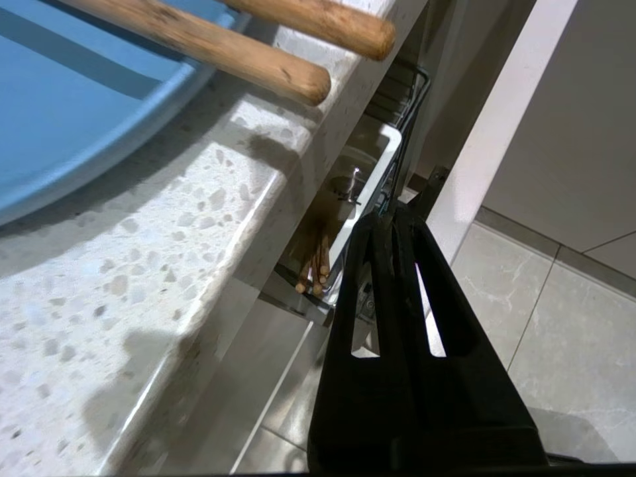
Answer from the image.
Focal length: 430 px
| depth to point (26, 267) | 4.9 inches |
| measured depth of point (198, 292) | 4.7 inches |
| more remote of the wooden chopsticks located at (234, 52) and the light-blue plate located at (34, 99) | the light-blue plate |
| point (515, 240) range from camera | 36.4 inches |
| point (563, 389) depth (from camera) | 33.9 inches |
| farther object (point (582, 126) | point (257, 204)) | point (582, 126) |
